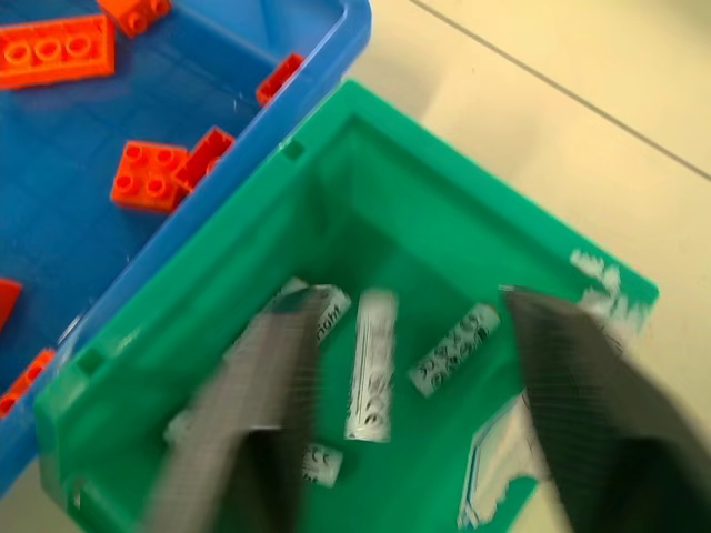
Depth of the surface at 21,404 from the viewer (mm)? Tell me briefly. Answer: The surface at 21,404 sits 132 mm from the camera.
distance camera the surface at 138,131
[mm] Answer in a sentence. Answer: The photo places the surface at 138,131 at a depth of 223 mm.
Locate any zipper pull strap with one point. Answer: I can't see the zipper pull strap here.
